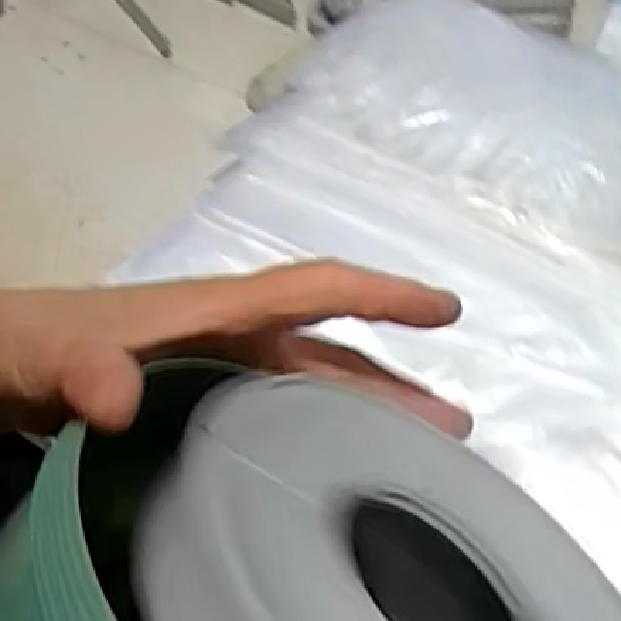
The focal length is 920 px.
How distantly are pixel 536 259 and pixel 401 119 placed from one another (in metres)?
0.172

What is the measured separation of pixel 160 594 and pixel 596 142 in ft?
1.998

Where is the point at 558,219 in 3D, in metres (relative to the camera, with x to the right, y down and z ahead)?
(0.184, -0.067, 0.704)

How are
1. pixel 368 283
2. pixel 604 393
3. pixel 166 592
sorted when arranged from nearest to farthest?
pixel 166 592 < pixel 368 283 < pixel 604 393

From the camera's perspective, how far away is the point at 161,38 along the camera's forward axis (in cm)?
95.9

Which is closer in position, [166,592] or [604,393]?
[166,592]

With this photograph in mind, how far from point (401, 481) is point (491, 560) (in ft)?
0.119

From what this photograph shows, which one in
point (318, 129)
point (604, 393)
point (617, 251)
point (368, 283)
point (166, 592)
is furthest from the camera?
point (318, 129)

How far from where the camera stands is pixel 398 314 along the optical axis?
0.313 m

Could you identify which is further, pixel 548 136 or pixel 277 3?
pixel 277 3

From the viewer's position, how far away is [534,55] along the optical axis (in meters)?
0.790

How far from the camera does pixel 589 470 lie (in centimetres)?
56.2

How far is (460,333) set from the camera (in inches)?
24.77

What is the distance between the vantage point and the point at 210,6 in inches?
39.29

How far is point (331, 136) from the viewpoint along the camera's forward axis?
774 millimetres

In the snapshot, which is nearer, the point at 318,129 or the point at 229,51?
the point at 318,129

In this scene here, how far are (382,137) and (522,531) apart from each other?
1.656 ft

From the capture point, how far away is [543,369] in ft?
2.054

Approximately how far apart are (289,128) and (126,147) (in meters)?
0.170

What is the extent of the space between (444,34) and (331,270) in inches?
21.75

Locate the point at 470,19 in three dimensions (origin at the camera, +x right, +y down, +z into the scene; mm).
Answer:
(137, -253, 815)

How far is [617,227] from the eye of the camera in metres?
0.693

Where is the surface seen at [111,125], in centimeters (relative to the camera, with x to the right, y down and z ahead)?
(-19.5, -18.0, 88.7)
